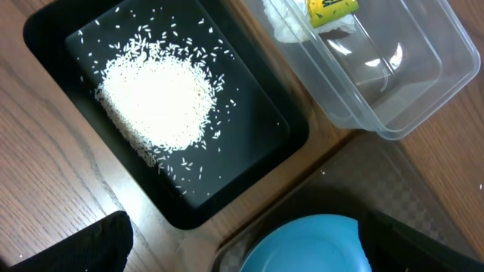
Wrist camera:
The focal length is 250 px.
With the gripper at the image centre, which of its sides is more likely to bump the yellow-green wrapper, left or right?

right

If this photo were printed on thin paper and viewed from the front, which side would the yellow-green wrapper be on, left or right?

right

